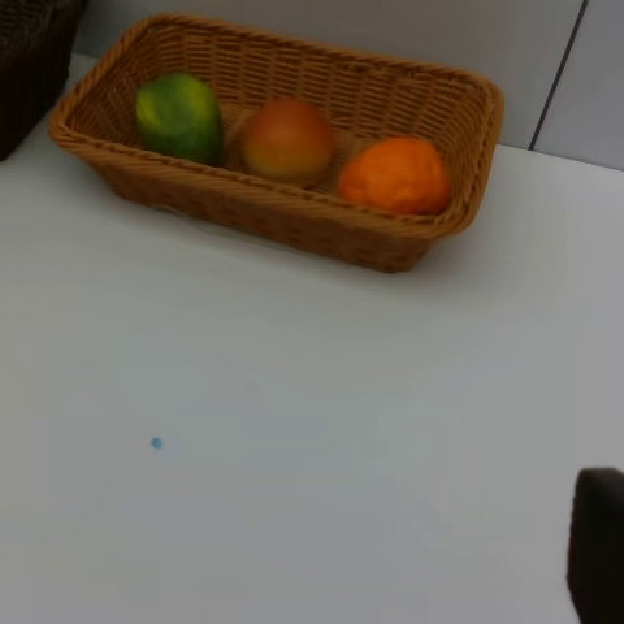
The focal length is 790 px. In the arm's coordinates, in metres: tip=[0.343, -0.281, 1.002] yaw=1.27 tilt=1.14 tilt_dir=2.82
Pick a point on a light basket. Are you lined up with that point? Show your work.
Light basket: pixel (246, 200)
Where the gripper would land, going straight down: below the picture
Gap right in the picture ≈ 0.016 m
Gap up in the picture ≈ 0.327 m
Picture right, in the arm's axes = (cos(yaw), sin(yaw)) = (cos(1.27), sin(1.27)) = (0.296, 0.955)
Picture up, in the arm's axes = (-sin(yaw), cos(yaw)) = (-0.955, 0.296)
Move = gap right * picture right + gap up * picture up = 0.016 * (0.296, 0.955) + 0.327 * (-0.955, 0.296) = (-0.308, 0.112) m
Goal = tip + move = (0.343, -0.281) + (-0.308, 0.112) = (0.035, -0.169) m
Length of the move = sqrt((-0.308)^2 + 0.112^2) = 0.328 m
Lined up (within 0.02 m)? 0.328 >= 0.02, so no
